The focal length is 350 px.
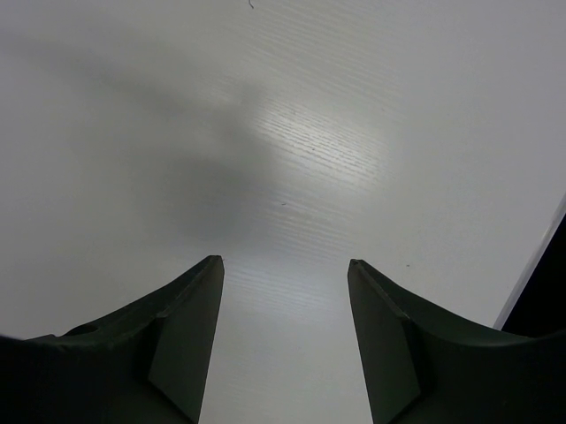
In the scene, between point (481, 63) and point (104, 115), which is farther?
point (481, 63)

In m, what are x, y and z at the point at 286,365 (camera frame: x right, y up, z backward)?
(-0.003, -0.136, -0.316)

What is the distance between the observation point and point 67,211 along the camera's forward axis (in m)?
0.254

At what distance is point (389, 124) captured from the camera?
26.9cm

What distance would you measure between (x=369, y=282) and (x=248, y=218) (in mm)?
174

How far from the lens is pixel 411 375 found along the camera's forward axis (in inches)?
2.86

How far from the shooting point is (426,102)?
0.880 feet

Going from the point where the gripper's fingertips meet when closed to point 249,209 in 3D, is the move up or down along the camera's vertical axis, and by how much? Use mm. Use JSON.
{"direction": "up", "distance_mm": 27}

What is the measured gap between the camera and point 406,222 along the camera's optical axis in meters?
0.293

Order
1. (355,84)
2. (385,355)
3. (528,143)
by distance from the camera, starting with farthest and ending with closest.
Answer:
(528,143) > (355,84) > (385,355)

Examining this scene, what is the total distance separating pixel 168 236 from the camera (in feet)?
0.884

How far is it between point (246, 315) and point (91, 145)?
178mm

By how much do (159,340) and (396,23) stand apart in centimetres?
26.3

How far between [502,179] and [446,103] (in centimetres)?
8.6

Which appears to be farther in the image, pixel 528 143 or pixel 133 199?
pixel 528 143

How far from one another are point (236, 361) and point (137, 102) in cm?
22.7

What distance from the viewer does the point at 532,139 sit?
11.36 inches

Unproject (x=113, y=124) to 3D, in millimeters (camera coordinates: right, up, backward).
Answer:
(-124, 64, -243)

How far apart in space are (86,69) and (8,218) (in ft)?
0.403

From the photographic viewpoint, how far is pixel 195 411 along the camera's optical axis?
0.109m

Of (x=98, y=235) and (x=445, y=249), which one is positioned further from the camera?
(x=445, y=249)

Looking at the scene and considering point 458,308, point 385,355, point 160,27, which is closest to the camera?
point 385,355

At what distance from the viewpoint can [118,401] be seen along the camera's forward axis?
0.202 feet

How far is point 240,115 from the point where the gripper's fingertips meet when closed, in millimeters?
145

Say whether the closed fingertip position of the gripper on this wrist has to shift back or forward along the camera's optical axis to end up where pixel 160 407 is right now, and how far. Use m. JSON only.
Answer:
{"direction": "back", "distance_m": 0.070}

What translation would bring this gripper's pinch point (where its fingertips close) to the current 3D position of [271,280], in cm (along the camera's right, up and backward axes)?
(-1.2, -3.2, -14.2)

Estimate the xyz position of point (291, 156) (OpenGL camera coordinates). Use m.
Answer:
(0.001, 0.045, -0.266)
